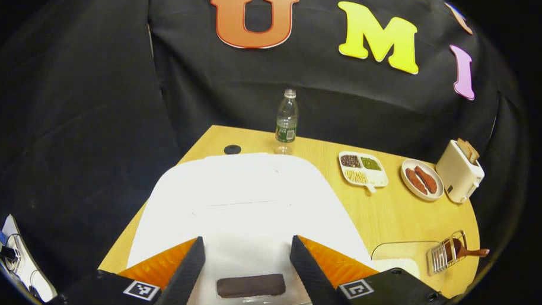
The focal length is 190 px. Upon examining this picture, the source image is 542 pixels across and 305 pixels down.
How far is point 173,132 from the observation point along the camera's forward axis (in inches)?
32.79

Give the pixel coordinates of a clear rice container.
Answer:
[396,254]

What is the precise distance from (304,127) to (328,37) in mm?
416

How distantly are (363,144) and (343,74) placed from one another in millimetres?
343

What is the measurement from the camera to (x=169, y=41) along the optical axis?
0.547m

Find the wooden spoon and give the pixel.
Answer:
(470, 253)

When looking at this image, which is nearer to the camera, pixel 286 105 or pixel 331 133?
pixel 286 105

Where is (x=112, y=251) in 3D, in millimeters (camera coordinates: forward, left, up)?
(245, 340, -241)

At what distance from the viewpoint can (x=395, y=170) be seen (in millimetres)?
556

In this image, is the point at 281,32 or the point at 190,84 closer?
the point at 281,32

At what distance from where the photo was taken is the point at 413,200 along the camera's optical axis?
0.438 metres

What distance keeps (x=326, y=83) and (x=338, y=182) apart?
1.304ft

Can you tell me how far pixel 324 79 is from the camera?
0.620 metres

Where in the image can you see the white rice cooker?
[242, 209]

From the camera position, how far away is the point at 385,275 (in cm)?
6.8

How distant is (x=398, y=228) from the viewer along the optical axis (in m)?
0.355

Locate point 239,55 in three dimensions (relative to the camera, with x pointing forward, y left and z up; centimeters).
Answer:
(59.3, 10.4, 39.9)

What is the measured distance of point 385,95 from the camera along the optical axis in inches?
23.72

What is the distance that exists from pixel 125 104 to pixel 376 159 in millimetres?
963

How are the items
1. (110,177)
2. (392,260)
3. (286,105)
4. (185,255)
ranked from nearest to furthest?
(185,255)
(392,260)
(286,105)
(110,177)

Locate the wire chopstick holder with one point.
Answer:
(445, 251)
